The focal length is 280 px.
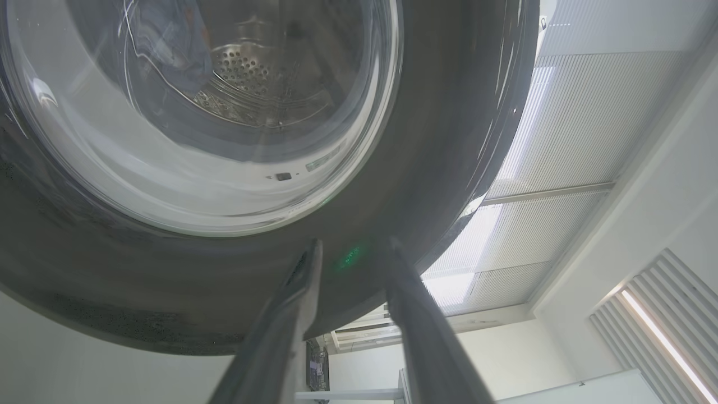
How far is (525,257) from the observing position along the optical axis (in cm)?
161.6

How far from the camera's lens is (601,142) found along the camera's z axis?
4.043ft

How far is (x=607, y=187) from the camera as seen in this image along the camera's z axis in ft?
4.46

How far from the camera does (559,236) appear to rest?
1.54 metres

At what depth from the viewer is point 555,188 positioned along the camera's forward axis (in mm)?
1364

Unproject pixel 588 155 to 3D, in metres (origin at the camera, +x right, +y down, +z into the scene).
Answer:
(1.098, -0.196, 1.267)

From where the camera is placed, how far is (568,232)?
1.52 m

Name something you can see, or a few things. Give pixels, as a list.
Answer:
- door [449,141]

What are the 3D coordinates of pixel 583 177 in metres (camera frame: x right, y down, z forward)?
(1.122, -0.095, 1.330)

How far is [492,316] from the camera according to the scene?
6.304ft

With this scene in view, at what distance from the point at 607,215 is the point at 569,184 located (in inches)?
12.24

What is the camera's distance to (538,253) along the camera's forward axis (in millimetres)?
1605
